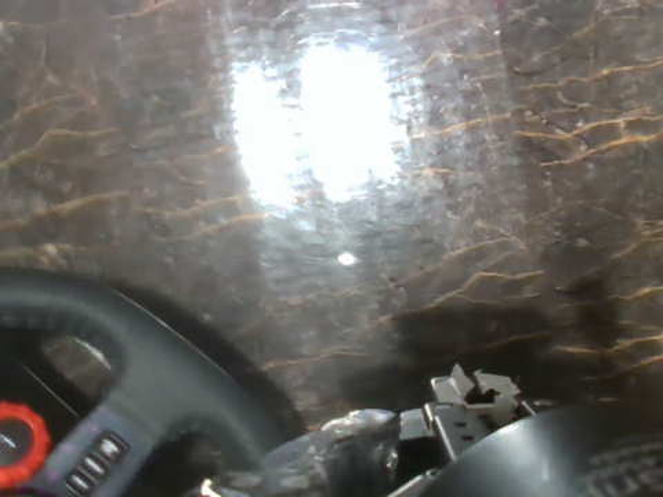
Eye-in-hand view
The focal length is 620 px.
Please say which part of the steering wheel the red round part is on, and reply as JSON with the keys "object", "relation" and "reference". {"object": "red round part", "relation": "on", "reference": "hub of the steering wheel"}
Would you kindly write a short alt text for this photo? A black steering wheel beside metallic parts over a glossy, dark, veined surface with bright reflections.
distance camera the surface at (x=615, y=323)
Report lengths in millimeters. 412 millimetres
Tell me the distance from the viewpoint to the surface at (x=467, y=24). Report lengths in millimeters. 406 millimetres
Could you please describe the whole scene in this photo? A black steering wheel with a red round part at its hub lies at the lower left, over a dark, glossy brown surface with golden, vein-like streaks. Bright light reflects off the surface near the top. Along the bottom edge there are metallic and dark parts, along with something shiny and clear-looking.
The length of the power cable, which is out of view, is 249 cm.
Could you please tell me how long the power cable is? The power cable is 249 cm long.
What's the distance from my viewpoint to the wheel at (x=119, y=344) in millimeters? 328 millimetres
